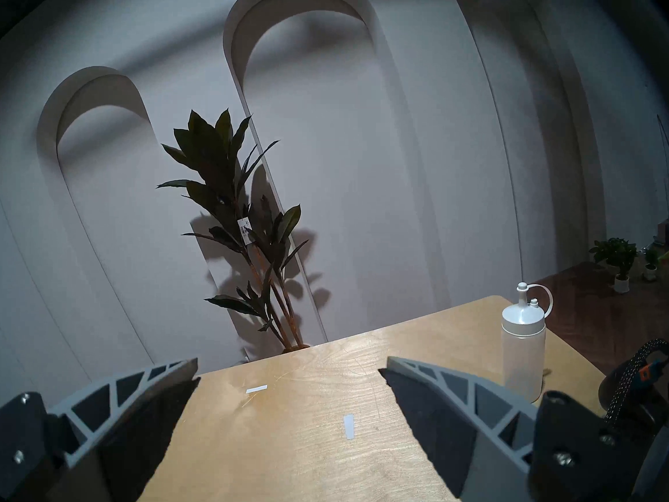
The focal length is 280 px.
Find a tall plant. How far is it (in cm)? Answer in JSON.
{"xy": [208, 150], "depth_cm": 113.6}
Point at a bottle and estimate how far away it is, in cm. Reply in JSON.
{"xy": [523, 321], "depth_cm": 28.1}
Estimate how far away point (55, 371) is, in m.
1.795
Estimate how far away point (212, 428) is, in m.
0.482
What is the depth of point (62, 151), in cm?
155.9
